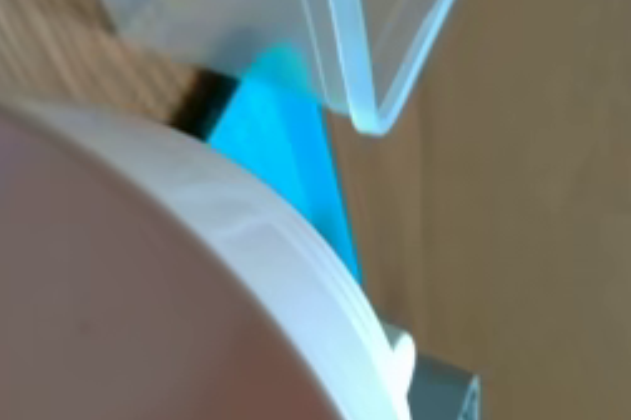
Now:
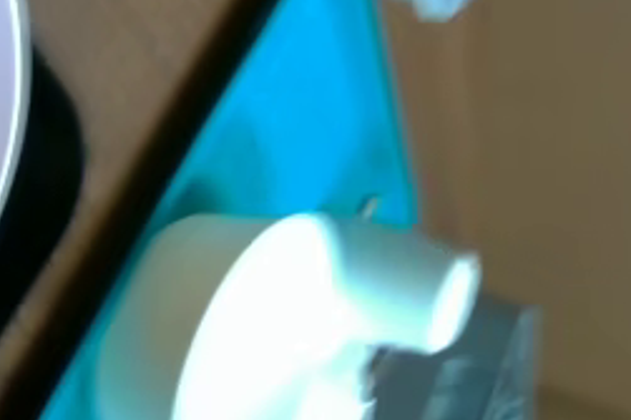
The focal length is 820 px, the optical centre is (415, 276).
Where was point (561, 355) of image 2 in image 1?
[515, 415]
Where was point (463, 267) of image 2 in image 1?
[405, 342]
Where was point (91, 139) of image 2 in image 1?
hidden
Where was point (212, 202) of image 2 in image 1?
hidden
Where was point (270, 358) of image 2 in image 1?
out of view
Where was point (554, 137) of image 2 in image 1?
[502, 206]
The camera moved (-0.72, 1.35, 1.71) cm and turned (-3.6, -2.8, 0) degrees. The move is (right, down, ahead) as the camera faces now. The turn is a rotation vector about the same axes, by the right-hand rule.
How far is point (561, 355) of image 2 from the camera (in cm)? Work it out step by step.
Match in image 1: (515, 415)
Lens distortion: small
With the camera's turn undone = (515, 415) rotated by (3.6, 2.8, 0) degrees = (555, 363)
Shift in y = 363 - 355 = 8 px, too small to triangulate
Depth by eye: about 116.1 cm
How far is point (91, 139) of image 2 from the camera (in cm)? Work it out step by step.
Match in image 1: hidden, so can't triangulate
Depth by eye: about 25.8 cm
